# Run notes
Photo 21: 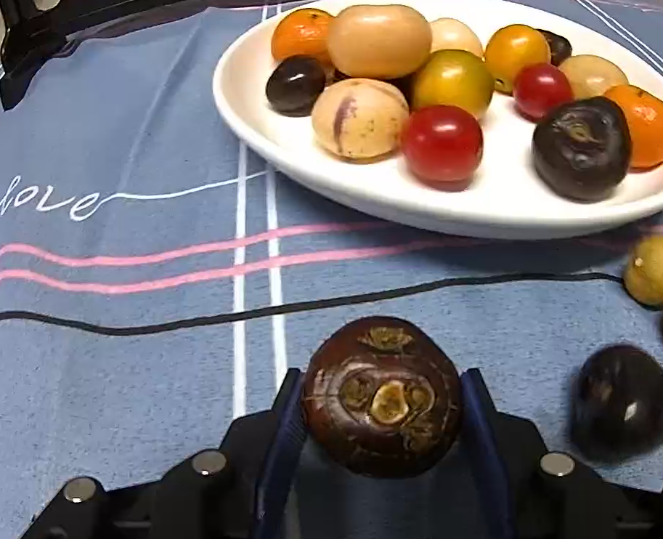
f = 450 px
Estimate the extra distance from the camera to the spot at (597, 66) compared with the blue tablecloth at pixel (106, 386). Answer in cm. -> approx. 6.0 cm
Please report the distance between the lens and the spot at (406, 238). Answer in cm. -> approx. 16.7 cm
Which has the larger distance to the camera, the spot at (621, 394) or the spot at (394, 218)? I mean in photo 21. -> the spot at (394, 218)
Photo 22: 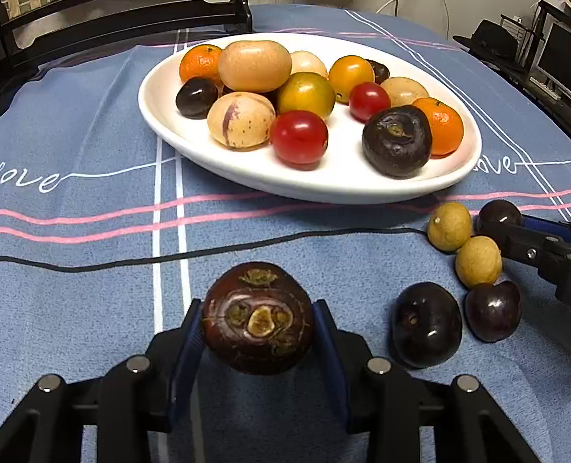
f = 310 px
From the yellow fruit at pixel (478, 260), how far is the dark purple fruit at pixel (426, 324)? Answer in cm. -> approx. 5.3 cm
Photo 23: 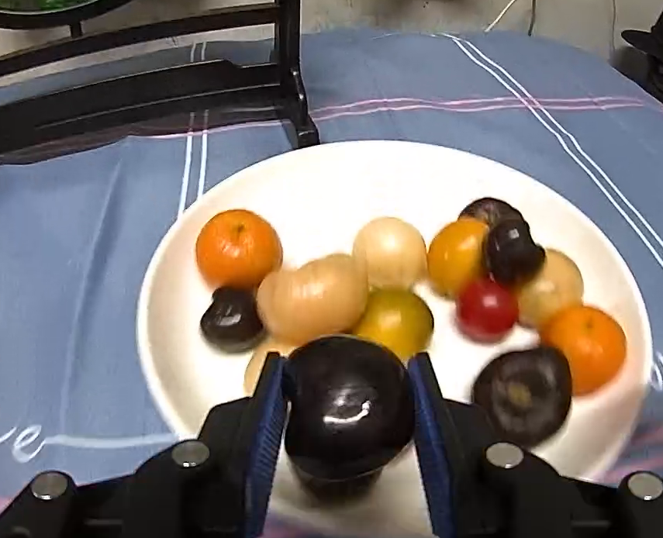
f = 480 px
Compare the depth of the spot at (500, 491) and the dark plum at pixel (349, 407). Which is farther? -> the dark plum at pixel (349, 407)
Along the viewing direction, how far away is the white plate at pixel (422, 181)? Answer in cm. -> approx. 30.9 cm
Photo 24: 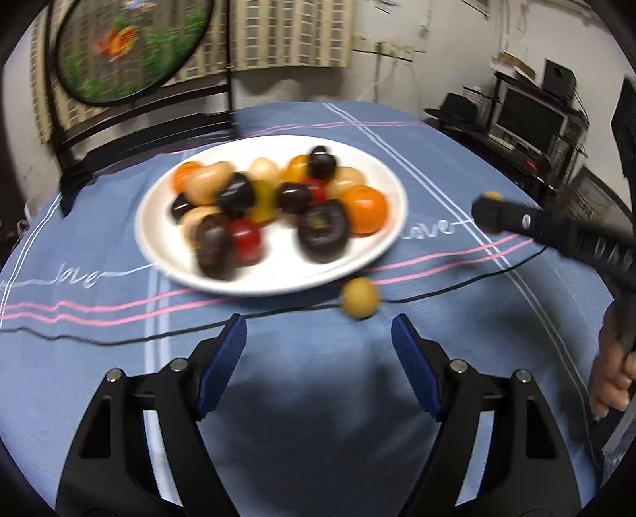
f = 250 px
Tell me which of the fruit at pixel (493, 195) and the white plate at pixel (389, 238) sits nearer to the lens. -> the fruit
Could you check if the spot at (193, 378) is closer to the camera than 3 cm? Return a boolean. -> false
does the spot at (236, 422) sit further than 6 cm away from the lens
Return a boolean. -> true
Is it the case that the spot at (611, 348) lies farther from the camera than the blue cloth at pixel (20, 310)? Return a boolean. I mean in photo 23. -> false
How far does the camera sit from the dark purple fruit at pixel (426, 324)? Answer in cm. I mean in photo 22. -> approx. 10.7 cm
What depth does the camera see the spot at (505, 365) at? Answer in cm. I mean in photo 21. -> approx. 13.2 cm
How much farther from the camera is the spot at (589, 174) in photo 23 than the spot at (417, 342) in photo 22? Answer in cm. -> 22.8 cm
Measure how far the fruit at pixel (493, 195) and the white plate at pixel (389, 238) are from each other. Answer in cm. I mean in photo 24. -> approx. 7.9 cm
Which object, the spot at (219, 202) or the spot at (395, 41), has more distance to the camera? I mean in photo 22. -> the spot at (395, 41)
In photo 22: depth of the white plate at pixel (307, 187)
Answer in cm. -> approx. 12.8 cm
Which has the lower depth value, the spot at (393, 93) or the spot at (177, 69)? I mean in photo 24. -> the spot at (177, 69)
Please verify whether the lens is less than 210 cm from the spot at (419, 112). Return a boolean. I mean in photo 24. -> true
